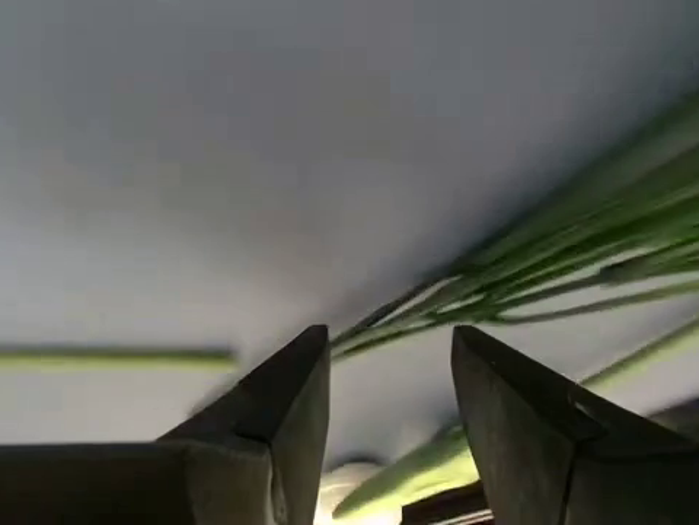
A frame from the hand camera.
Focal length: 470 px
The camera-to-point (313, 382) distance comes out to 8.0cm.
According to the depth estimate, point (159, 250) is 11.4cm from the camera.
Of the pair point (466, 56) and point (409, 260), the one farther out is point (409, 260).
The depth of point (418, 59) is 7.8cm.
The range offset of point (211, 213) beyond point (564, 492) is 4.4cm.
